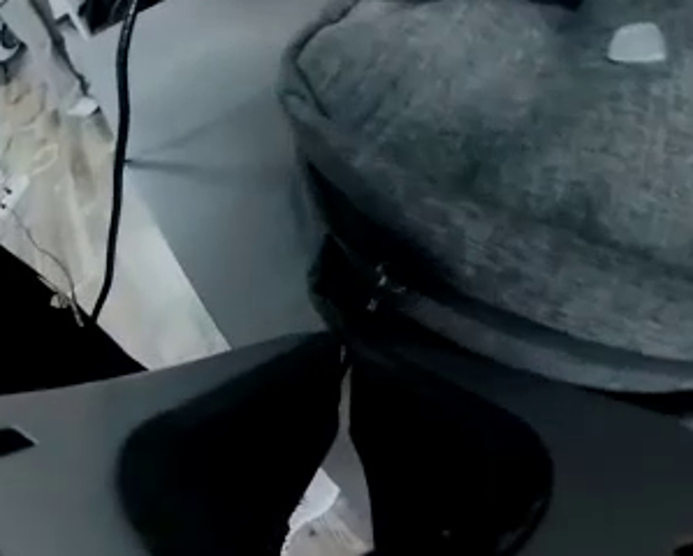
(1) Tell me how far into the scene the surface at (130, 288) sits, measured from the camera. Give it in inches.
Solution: About 47.5 inches from the camera.
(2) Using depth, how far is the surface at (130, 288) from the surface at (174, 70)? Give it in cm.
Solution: That's roughly 114.5 centimetres.
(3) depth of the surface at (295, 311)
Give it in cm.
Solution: I'd estimate 17.4 centimetres.
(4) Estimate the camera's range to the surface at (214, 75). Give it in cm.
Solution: The surface at (214, 75) sits about 26.4 centimetres away.
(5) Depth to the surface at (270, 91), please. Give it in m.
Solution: The depth is 0.244 metres.
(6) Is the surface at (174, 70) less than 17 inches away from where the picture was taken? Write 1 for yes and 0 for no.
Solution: 1
